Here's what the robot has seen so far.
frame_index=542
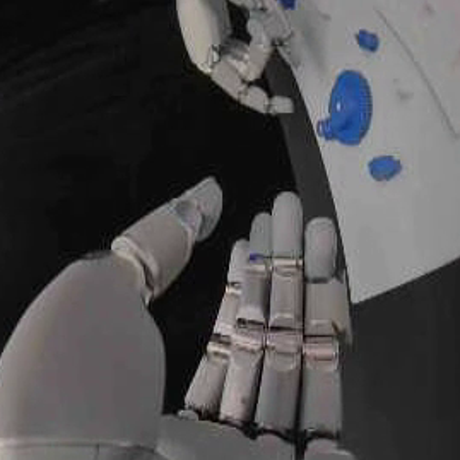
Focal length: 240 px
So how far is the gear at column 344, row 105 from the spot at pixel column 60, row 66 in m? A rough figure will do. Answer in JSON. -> {"value_m": 1.36}
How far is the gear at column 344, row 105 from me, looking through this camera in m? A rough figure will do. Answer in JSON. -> {"value_m": 0.20}
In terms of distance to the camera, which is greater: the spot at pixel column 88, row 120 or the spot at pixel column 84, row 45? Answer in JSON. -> {"value": "spot at pixel column 84, row 45"}
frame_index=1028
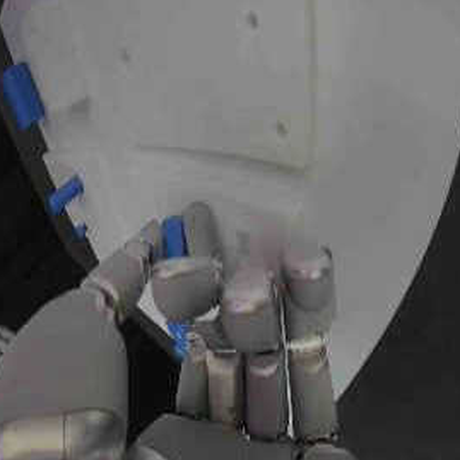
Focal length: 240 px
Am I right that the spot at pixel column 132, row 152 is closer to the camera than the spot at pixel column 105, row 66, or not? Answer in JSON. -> {"value": false}
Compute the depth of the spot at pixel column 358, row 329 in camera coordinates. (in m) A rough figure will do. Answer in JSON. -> {"value_m": 0.11}
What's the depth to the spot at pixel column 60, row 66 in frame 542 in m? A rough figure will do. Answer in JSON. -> {"value_m": 0.93}
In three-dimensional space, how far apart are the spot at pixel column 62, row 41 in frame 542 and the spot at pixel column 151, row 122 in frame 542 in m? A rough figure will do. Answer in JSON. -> {"value_m": 0.98}
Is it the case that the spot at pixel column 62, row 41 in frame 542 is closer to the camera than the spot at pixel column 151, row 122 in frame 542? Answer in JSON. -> {"value": false}
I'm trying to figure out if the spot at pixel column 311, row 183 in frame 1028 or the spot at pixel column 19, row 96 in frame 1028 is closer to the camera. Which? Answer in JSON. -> {"value": "spot at pixel column 311, row 183 in frame 1028"}
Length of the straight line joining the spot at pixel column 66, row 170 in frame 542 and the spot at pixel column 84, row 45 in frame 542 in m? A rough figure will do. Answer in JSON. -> {"value_m": 0.75}
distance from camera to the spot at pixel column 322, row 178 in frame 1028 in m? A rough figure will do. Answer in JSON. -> {"value_m": 0.09}
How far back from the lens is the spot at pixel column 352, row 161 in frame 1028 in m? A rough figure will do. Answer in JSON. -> {"value_m": 0.08}
